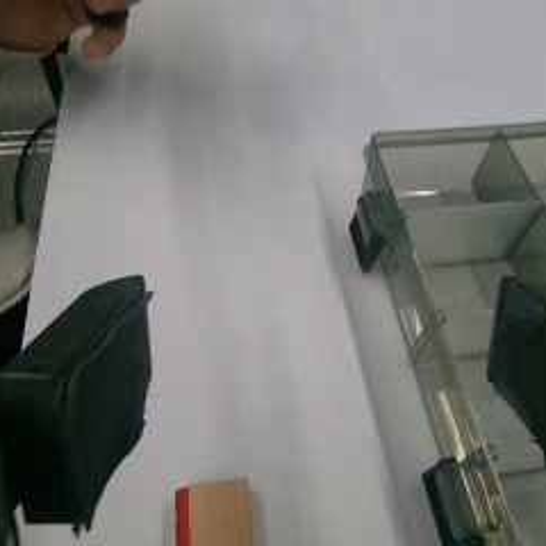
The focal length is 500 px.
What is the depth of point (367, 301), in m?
0.228
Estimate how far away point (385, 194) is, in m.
0.215
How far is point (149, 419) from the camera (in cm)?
19.4
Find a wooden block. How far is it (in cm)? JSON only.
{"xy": [214, 517], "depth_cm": 16.1}
